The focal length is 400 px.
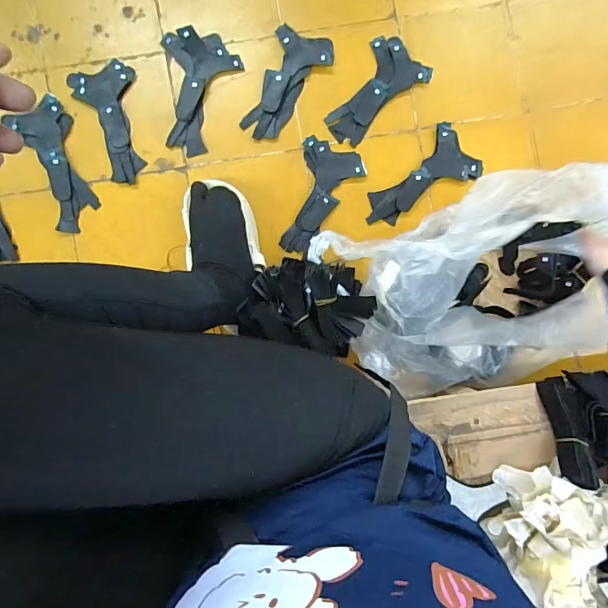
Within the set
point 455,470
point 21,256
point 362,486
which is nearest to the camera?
point 362,486

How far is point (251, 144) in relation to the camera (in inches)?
26.02

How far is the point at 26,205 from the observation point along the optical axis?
0.626m

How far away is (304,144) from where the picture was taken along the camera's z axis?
2.185 feet

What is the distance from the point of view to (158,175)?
2.123ft

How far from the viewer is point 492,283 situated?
0.675 metres

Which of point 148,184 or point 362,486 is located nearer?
point 362,486

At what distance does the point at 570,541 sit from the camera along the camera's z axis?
47.3 cm

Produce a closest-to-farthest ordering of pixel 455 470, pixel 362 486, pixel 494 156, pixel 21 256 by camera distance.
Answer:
pixel 362 486
pixel 455 470
pixel 21 256
pixel 494 156

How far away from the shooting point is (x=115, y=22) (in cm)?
64.4

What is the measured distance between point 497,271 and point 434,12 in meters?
0.450

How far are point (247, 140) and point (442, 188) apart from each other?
0.329 metres

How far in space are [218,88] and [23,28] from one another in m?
0.307

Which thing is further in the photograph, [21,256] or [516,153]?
[516,153]

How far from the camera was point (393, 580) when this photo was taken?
21.8cm

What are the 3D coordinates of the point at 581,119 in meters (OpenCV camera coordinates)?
(0.469, -0.311, 0.682)

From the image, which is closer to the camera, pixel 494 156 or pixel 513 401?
pixel 513 401

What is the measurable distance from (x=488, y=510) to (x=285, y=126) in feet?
2.086

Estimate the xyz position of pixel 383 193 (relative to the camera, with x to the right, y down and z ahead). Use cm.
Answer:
(13.1, -18.3, 66.8)

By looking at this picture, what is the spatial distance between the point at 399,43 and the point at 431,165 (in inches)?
8.26

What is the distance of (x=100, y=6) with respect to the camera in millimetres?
640

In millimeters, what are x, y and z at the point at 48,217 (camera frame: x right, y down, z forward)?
(-396, -135, 626)

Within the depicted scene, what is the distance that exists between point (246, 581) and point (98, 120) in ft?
2.180
